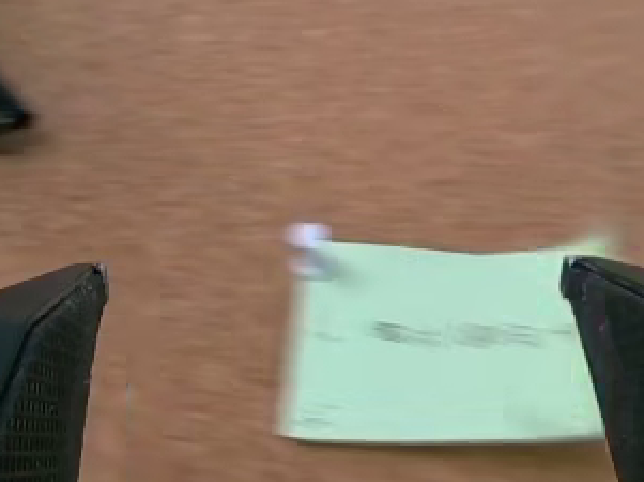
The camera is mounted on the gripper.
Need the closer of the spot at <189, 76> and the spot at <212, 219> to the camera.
The spot at <212, 219>

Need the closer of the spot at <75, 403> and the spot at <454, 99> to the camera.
The spot at <75, 403>

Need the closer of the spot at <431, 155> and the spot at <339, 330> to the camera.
The spot at <339, 330>

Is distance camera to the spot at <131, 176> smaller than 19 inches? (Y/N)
Y

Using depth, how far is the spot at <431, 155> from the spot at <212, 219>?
2.3 inches

